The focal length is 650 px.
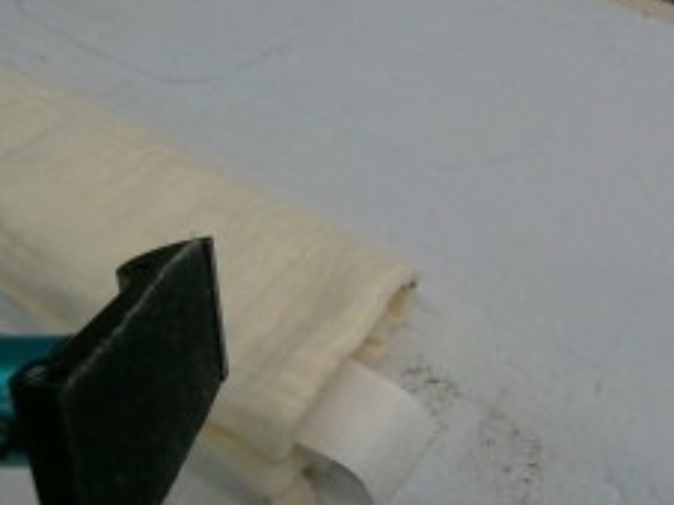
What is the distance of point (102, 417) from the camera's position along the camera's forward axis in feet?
0.231

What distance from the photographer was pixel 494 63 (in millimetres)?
317

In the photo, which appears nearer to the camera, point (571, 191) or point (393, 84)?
point (571, 191)

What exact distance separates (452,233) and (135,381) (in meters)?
0.171

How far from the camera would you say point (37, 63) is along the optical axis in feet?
1.037

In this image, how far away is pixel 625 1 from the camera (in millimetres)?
381

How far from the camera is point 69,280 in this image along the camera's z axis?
188mm

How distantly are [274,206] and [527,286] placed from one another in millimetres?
89

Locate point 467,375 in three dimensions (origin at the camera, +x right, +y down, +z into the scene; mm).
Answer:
(40, 37, 192)

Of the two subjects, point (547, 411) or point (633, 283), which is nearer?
point (547, 411)

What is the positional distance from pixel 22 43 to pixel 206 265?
282 millimetres

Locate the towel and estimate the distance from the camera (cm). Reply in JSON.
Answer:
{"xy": [37, 170], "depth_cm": 21.6}

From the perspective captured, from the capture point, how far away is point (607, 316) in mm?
206

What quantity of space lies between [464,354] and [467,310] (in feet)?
0.059

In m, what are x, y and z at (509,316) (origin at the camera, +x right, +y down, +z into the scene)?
(0.057, 0.021, 0.207)

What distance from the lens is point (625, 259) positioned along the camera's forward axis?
0.223m

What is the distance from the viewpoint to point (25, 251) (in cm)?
19.5

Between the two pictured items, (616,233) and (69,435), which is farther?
(616,233)

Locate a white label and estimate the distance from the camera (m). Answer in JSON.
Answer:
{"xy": [369, 438], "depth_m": 0.172}
